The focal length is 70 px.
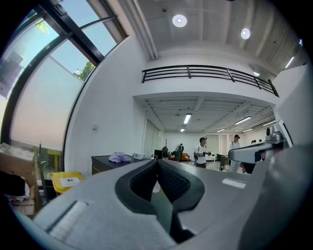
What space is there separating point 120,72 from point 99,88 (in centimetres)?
68.8

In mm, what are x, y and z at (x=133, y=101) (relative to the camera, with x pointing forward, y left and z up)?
(2012, 635, 654)

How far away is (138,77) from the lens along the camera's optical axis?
2.153 metres

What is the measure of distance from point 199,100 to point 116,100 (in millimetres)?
2213

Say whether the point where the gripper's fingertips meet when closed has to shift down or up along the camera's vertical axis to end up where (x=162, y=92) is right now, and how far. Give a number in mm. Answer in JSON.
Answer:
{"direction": "up", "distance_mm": 841}

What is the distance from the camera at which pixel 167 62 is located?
2.375 meters

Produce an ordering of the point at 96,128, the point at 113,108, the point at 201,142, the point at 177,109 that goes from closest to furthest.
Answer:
the point at 96,128 < the point at 113,108 < the point at 201,142 < the point at 177,109

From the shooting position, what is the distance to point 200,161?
2.149 meters

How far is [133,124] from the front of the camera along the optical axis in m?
2.100

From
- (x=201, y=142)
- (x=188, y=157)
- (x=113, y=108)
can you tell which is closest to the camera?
(x=113, y=108)

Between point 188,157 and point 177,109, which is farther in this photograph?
point 188,157

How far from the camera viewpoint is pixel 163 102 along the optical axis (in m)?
2.584

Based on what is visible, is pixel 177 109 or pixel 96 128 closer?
pixel 96 128

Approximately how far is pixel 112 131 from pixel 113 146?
1.025ft

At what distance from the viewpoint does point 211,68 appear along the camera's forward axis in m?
1.726

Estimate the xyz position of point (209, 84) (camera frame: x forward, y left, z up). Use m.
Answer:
(1.458, -1.344, 0.979)

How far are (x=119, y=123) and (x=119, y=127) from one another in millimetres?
88

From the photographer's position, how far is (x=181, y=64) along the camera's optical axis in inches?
85.74

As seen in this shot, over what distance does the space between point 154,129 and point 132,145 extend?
2475 mm

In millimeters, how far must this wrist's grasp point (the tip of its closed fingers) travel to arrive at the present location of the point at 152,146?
4223

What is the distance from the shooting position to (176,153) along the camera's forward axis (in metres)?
2.822

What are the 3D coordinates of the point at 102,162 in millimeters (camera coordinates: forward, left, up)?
(583, 517, -378)

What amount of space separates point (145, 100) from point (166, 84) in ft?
3.348

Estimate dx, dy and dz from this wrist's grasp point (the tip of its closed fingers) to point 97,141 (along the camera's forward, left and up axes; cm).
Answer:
(94.0, 98.8, -23.8)

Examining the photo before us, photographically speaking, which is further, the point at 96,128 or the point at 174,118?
the point at 174,118

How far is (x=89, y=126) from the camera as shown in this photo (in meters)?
0.925

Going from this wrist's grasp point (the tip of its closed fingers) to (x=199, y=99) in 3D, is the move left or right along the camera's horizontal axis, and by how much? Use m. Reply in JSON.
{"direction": "right", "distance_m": 1.294}
